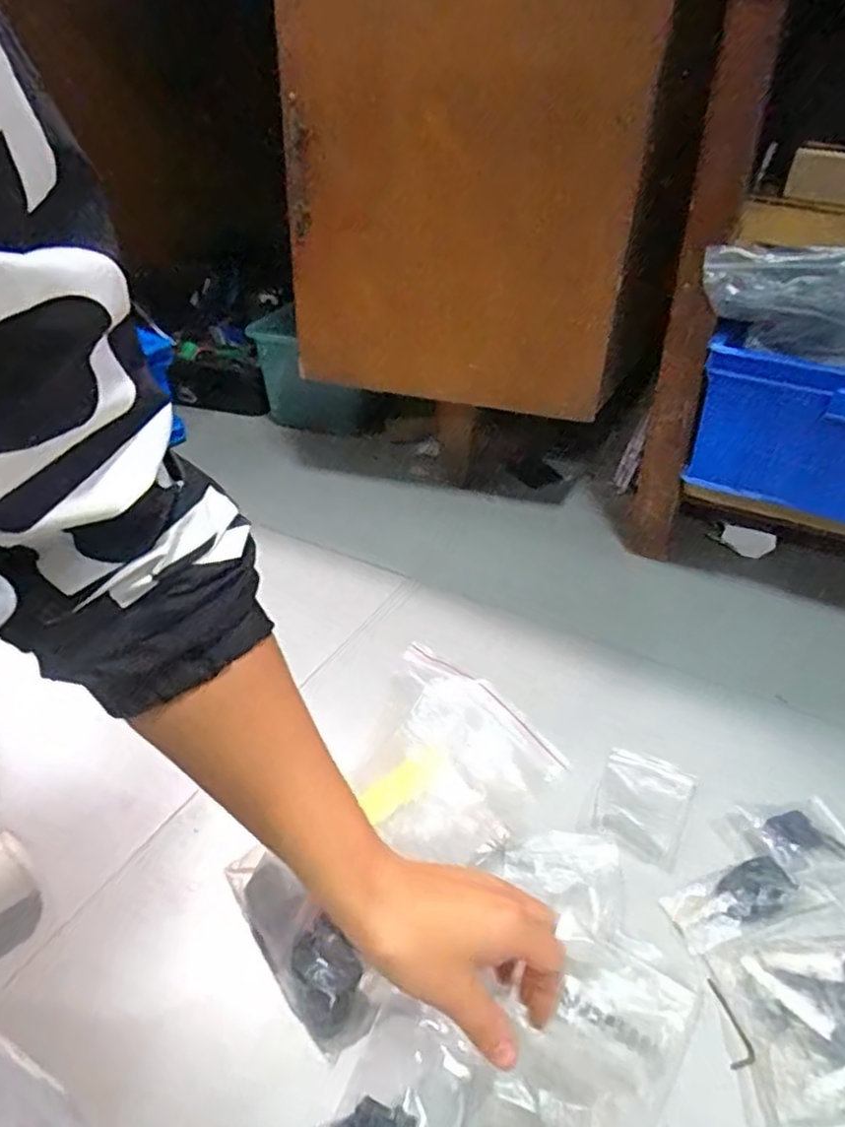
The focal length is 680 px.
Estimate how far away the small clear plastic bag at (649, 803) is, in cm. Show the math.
Edge pixels: (659, 758), (630, 854)
Actual span ≈ 7.7 cm
Span in the image = √((659 − 630)² + (854 − 758)²) = 100 px
Depth = focal length × actual span ÷ span in the image = 680 × 7.7 ÷ 100 = 52.4 cm
